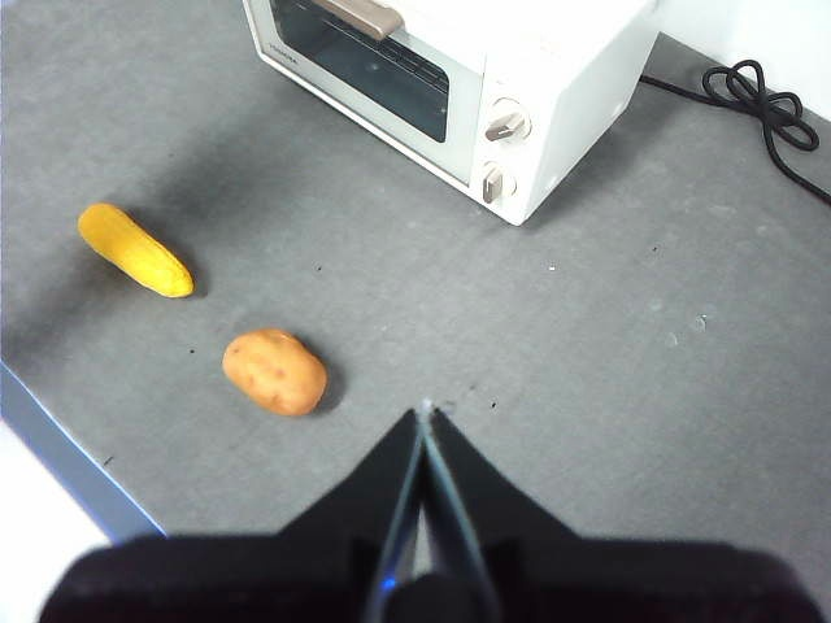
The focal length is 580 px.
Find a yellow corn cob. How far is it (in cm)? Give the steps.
Pixel: (134, 251)
Opposite edges: (122, 270), (151, 236)
Apparent span = sqrt((151 - 122)^2 + (270 - 236)^2) = 45 px
Real span ≈ 4.0 cm
Depth = focal length * real span / apparent span = 580 * 4.0 / 45 = 51.6 cm
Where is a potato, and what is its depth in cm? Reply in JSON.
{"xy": [274, 371], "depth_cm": 47.7}
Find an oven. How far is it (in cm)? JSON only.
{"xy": [520, 78], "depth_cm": 43.9}
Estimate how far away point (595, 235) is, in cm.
60.7
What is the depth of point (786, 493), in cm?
49.8
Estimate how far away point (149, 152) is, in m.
0.64
